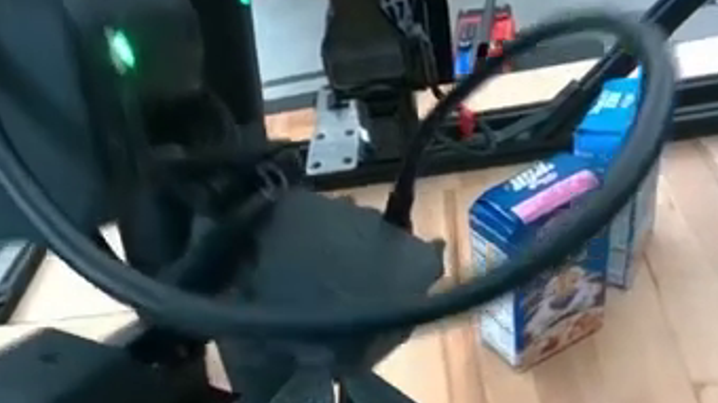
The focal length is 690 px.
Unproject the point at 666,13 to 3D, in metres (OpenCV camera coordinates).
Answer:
(0.234, -0.143, 0.577)

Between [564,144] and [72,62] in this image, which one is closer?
[72,62]

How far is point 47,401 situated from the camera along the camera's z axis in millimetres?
170

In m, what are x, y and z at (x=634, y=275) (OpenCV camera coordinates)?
(0.193, 0.054, 0.508)

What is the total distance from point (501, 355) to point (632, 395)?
82 mm

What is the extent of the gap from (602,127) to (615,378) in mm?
157

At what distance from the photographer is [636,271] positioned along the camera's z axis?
512 millimetres

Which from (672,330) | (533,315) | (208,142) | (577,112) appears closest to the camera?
(208,142)

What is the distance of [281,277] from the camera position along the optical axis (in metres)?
0.20

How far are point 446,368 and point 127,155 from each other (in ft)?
1.19

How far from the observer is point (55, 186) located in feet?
0.45

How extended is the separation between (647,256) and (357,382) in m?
0.48

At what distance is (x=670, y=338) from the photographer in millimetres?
458

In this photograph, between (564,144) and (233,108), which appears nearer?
(233,108)

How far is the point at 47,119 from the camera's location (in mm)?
129

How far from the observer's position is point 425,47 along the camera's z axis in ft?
2.02

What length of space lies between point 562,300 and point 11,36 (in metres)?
0.38

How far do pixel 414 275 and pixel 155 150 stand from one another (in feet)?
0.27

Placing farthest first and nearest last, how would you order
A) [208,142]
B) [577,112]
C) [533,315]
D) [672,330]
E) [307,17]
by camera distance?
[307,17], [577,112], [672,330], [533,315], [208,142]

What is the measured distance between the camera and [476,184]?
637 mm

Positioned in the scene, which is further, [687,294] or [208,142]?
[687,294]

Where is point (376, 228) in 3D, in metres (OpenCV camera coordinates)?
(0.005, 0.009, 0.218)

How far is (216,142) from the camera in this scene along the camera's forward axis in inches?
7.91
